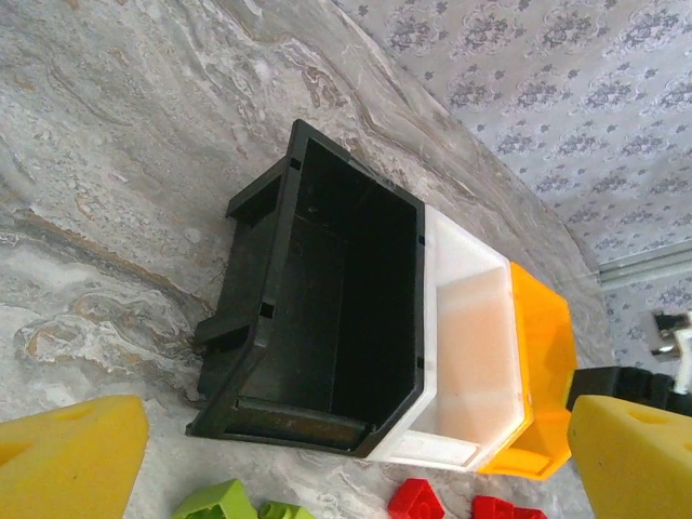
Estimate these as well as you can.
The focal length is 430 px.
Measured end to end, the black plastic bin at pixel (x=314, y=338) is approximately 18 centimetres.
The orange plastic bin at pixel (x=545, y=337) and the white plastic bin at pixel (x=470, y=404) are 15 centimetres apart.
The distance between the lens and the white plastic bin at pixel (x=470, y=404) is 36 centimetres.
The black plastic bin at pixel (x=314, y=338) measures 13 centimetres across.
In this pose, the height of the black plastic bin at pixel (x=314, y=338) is 8 centimetres.
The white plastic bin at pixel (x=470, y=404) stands 8 centimetres high.
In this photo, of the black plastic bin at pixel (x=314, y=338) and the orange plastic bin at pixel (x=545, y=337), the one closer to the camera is the black plastic bin.
